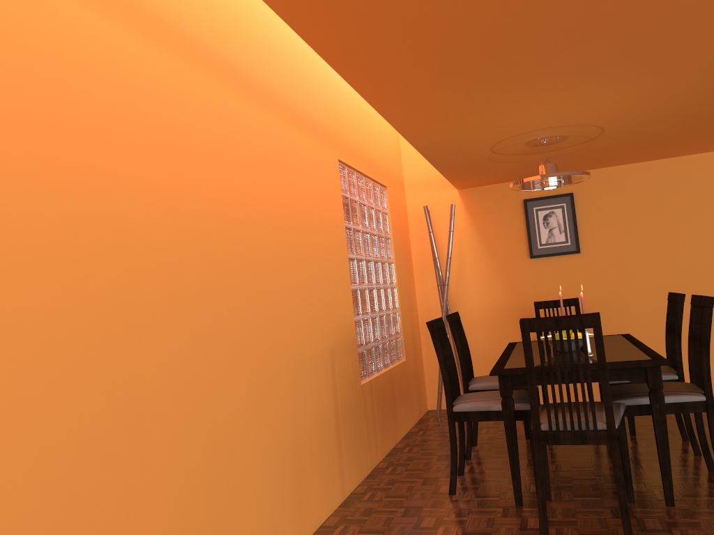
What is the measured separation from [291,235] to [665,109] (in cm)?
197

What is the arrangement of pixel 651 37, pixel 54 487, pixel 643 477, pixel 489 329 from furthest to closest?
pixel 489 329
pixel 643 477
pixel 651 37
pixel 54 487

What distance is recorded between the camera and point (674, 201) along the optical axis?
4421mm

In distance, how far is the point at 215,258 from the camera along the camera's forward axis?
2.03 metres

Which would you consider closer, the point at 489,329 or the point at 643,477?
the point at 643,477

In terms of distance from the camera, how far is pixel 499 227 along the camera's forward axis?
4783 millimetres

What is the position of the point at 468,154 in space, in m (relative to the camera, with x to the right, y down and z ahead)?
(0.66, -0.67, 3.63)

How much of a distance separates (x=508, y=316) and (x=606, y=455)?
1.67 metres

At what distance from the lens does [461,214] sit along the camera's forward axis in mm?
4871

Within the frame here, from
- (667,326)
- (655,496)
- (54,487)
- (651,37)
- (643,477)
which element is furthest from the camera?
(667,326)

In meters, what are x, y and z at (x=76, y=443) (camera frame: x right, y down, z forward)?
(-0.62, 0.39, 1.37)

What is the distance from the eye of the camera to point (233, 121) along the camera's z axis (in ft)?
7.42

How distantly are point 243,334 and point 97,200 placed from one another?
0.79 metres

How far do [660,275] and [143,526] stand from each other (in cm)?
401

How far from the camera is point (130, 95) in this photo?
5.55ft

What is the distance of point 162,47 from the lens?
1.87 meters

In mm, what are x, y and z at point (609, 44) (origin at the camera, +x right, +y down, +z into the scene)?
(863, -765, 2116)

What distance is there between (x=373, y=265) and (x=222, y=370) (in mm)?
2004

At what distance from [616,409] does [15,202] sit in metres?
2.15

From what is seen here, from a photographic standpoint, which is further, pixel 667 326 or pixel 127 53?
pixel 667 326

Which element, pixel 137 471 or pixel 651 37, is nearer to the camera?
pixel 137 471

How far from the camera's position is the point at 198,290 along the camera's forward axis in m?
1.91

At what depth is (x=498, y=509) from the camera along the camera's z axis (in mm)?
2585
